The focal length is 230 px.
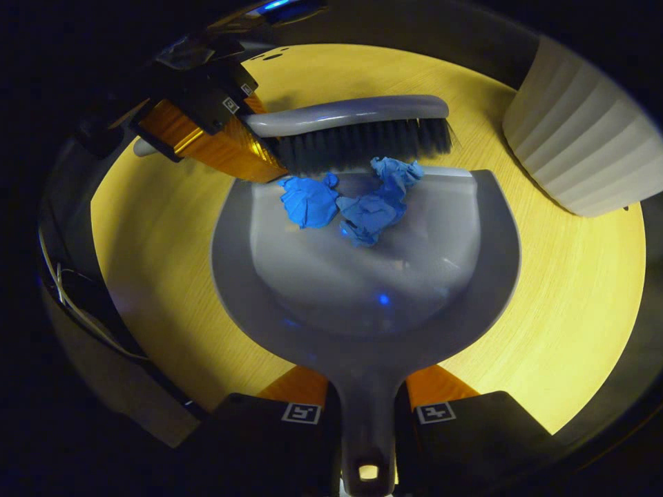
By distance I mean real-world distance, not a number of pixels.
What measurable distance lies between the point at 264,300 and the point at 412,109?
191 mm

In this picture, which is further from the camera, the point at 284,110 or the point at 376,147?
the point at 284,110

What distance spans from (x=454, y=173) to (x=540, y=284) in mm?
148

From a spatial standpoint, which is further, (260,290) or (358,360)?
(260,290)

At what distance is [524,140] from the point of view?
0.134 metres

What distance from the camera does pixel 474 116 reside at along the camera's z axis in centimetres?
19.3

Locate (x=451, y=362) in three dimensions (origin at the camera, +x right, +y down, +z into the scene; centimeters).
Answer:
(9.7, 11.0, 14.2)

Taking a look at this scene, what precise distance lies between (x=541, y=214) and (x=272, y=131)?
266mm

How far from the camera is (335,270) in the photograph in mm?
166

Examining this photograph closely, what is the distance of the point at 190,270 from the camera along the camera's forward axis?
0.677 ft

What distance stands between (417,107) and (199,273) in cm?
25.8

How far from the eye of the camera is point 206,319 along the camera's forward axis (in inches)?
7.50

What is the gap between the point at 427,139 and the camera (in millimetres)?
149

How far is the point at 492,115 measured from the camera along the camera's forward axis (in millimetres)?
190

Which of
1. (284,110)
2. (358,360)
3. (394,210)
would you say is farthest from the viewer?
(284,110)

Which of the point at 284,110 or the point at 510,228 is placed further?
the point at 284,110

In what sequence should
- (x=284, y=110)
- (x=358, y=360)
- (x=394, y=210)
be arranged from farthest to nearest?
(x=284, y=110)
(x=394, y=210)
(x=358, y=360)

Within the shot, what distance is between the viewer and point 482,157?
0.179 metres

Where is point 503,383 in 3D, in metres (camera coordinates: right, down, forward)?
(0.156, 0.148, 0.122)

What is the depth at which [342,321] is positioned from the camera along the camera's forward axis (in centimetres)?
15.3

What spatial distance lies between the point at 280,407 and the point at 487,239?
18.2 cm

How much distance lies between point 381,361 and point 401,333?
34 mm

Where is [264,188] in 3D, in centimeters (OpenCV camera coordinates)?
(-6.2, -6.2, 18.8)
